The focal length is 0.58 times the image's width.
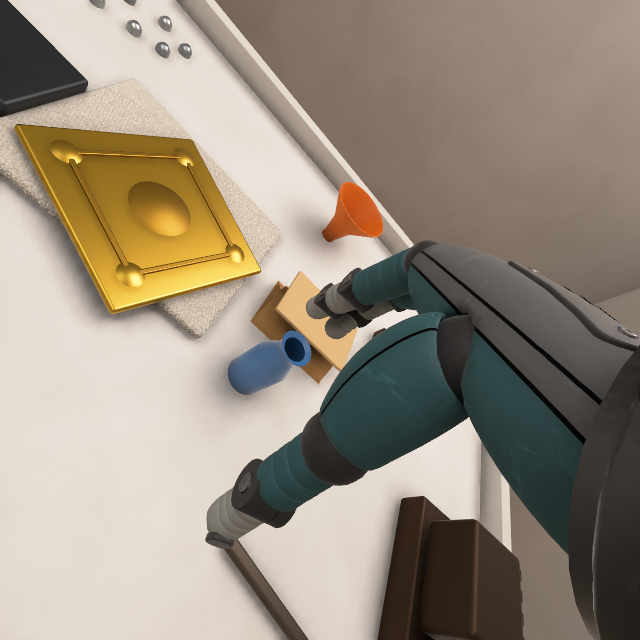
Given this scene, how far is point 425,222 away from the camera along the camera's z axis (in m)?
2.35

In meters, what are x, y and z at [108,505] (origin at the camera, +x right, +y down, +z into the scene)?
(-0.187, 0.164, 0.340)

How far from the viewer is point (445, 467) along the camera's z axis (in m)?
0.72

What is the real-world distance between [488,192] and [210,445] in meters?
2.17

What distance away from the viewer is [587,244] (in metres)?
2.13

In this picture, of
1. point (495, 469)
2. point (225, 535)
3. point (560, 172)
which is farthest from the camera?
point (560, 172)

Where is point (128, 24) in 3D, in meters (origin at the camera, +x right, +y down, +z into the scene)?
(-0.289, -0.445, 0.580)

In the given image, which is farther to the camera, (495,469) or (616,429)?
(495,469)

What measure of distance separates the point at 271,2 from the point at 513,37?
1142 millimetres

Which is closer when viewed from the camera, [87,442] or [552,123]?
[87,442]

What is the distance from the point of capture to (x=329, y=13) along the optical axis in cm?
182.9

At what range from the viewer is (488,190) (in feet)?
6.94

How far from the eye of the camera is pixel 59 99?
17.73 inches

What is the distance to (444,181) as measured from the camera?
2157mm

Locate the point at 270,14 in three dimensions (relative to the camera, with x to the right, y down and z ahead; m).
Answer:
(-0.245, -1.515, 1.907)

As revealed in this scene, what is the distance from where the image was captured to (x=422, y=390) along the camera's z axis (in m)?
0.07

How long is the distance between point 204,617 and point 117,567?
0.10 meters

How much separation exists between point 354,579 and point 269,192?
596 millimetres

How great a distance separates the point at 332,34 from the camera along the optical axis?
187.9 centimetres

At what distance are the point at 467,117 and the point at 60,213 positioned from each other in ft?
6.71

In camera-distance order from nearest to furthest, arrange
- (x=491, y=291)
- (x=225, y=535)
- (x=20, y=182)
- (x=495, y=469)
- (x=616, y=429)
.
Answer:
1. (x=616, y=429)
2. (x=491, y=291)
3. (x=225, y=535)
4. (x=20, y=182)
5. (x=495, y=469)

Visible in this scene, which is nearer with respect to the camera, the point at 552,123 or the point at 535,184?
the point at 552,123

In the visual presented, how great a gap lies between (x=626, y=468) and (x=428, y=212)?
2434 mm
